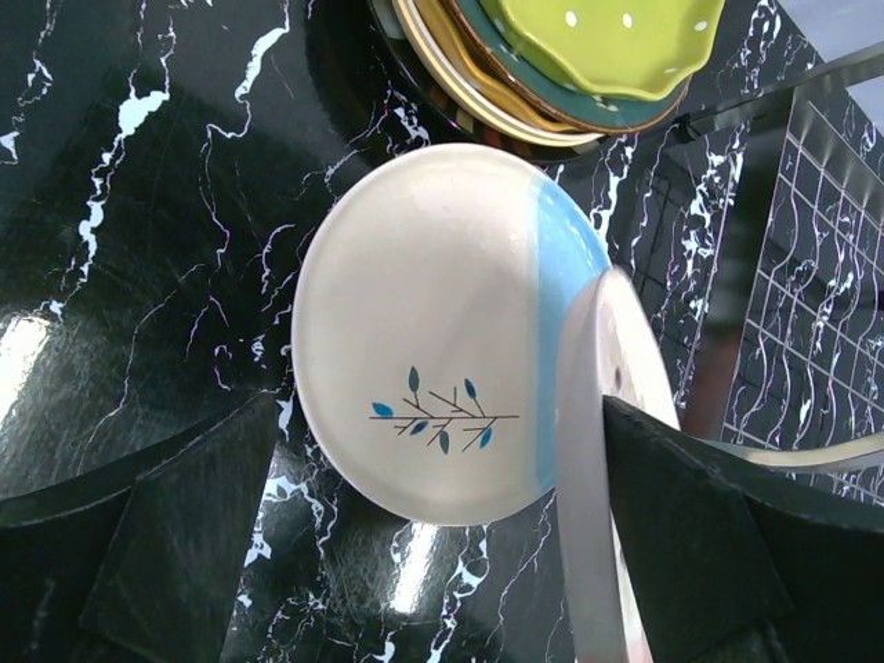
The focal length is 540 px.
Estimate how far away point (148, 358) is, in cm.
25.3
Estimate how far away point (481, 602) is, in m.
0.347
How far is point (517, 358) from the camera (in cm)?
31.7
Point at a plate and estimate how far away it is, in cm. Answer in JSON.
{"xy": [446, 268], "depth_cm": 29.4}
